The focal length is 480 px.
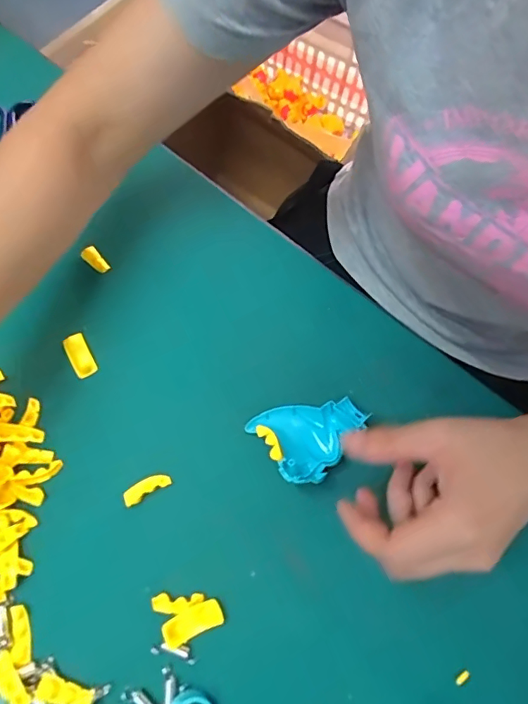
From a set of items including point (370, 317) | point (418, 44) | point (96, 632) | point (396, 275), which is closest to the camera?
point (418, 44)

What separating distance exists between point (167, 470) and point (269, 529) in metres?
0.075

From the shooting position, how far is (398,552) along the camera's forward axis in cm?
25.3

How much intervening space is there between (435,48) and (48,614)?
0.362m

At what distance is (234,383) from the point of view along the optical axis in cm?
35.4

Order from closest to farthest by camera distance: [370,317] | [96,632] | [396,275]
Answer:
[96,632] < [370,317] < [396,275]

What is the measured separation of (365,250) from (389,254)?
23mm

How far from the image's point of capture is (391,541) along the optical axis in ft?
0.839

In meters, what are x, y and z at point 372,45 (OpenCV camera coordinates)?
(0.051, -0.145, 0.208)

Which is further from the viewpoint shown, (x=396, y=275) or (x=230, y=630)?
(x=396, y=275)

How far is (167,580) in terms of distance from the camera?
308mm

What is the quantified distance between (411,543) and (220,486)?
12.7 cm

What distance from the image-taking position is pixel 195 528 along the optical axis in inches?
12.54

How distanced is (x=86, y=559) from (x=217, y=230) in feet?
0.808

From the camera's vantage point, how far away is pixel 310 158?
35.76 inches

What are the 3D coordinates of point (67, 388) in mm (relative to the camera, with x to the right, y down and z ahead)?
(-137, 23, 338)

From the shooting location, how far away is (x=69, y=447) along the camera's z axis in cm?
32.6

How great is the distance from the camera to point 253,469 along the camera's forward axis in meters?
0.333

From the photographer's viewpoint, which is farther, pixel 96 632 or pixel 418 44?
pixel 96 632

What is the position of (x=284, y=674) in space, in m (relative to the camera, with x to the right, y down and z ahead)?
(0.011, 0.179, 0.299)

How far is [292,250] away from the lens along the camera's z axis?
380mm

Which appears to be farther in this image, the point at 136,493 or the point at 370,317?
the point at 370,317

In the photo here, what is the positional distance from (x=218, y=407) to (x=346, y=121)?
1.120m
